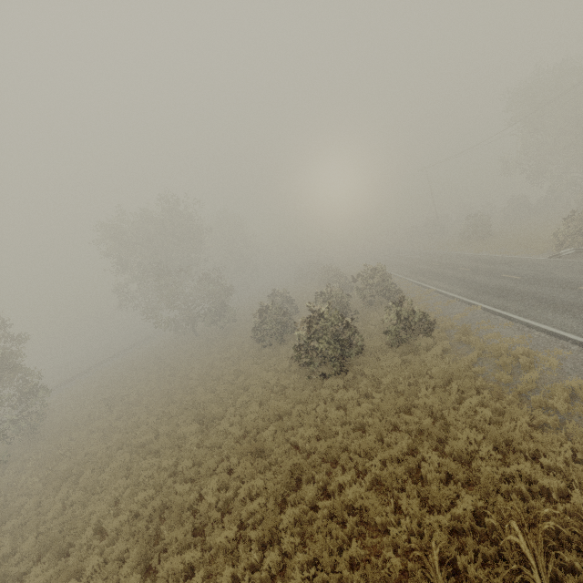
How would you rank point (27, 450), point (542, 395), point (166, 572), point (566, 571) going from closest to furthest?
1. point (566, 571)
2. point (166, 572)
3. point (542, 395)
4. point (27, 450)

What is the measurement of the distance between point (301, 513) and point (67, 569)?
699cm

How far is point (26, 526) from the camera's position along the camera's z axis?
1135 centimetres

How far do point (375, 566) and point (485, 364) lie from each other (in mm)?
8586

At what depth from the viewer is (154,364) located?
30.3m

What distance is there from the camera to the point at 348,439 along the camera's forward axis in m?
10.1

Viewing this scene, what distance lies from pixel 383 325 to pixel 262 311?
909 cm

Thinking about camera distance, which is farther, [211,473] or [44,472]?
[44,472]

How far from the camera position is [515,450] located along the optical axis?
25.3 ft

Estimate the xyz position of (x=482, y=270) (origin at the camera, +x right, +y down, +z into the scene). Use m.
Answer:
(14.99, -1.68, 22.89)

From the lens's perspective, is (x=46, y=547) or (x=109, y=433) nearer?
(x=46, y=547)

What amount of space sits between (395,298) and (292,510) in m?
19.8

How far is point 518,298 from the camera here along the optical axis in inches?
620

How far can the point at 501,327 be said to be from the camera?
547 inches

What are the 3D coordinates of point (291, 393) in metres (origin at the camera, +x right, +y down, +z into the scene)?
(0.02, 5.04, 14.47)

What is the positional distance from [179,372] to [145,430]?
29.4ft

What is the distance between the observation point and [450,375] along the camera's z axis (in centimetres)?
1139

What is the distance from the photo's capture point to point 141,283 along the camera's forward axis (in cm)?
3250

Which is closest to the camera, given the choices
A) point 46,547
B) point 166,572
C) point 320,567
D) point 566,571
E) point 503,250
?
point 566,571

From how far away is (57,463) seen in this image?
16141 mm

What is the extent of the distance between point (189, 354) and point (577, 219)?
33552 millimetres

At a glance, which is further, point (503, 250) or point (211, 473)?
point (503, 250)
